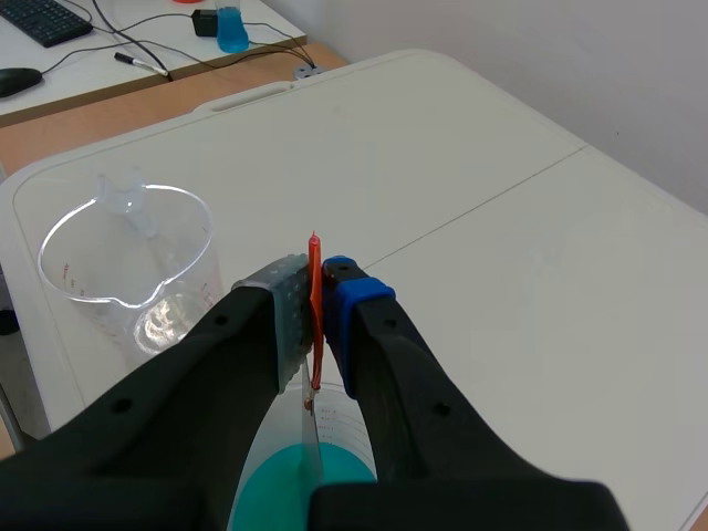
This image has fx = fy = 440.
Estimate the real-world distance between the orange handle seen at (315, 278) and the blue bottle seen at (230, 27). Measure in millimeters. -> Around 995 millimeters, point to point.
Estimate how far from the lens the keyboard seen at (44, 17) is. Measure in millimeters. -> Roughly 956 millimeters.
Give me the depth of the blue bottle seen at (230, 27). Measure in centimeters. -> Depth: 92.7 centimeters.
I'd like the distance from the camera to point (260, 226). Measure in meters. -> About 0.377 meters from the camera.
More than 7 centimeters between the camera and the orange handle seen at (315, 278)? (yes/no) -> Yes
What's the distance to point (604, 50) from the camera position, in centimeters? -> Around 53.5 centimeters.
